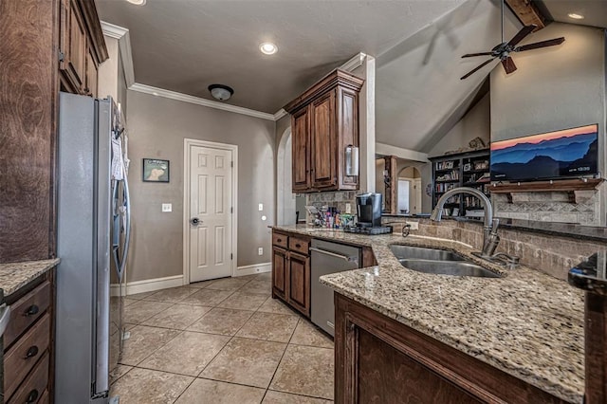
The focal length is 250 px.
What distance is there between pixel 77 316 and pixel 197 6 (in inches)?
92.1

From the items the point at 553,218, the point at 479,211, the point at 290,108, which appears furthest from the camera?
the point at 479,211

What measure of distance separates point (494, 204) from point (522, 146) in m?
1.10

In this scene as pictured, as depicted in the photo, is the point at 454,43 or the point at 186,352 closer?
the point at 186,352

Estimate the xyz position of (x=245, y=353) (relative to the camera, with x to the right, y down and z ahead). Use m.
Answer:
(-0.46, 1.20, 2.02)

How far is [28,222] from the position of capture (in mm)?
1232

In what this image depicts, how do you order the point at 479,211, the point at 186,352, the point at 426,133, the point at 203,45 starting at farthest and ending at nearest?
the point at 426,133 > the point at 479,211 > the point at 203,45 > the point at 186,352

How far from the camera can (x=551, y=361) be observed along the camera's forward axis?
1.49 feet

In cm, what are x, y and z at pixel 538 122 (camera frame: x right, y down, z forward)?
(401, -135, 434)

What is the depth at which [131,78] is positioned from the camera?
312 cm

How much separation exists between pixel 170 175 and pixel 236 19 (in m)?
2.24

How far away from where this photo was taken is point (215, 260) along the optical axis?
394 cm

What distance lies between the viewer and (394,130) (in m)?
5.90

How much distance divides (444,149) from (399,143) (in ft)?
4.66

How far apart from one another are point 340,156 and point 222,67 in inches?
69.2

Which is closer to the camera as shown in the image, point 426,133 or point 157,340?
point 157,340

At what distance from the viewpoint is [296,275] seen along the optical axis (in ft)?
8.81

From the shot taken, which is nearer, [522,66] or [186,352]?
[186,352]

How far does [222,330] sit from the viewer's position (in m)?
2.37

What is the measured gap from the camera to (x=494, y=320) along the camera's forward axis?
2.04 ft

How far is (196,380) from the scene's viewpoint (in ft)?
5.64

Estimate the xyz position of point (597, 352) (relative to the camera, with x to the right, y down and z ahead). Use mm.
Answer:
(428, 218, 369)

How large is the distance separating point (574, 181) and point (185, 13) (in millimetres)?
5392
